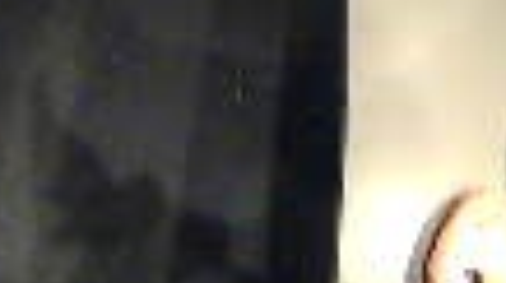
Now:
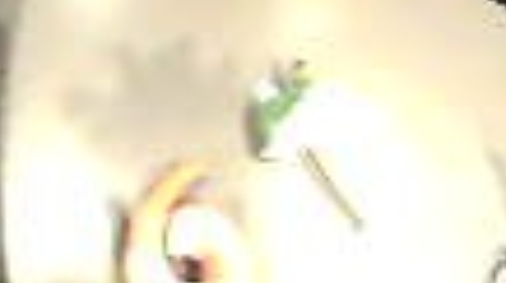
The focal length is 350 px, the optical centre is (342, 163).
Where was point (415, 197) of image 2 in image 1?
out of view
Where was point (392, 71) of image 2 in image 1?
out of view
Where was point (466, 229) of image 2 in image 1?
out of view
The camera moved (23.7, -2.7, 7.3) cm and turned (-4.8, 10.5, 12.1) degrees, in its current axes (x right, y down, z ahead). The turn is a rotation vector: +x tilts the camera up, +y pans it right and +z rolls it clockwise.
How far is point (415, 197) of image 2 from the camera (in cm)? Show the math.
In image 1: out of view, so can't triangulate
Depth by eye ~ 49.0 cm
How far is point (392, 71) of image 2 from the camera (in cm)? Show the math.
In image 1: out of view, so can't triangulate
Depth by eye ~ 53.7 cm
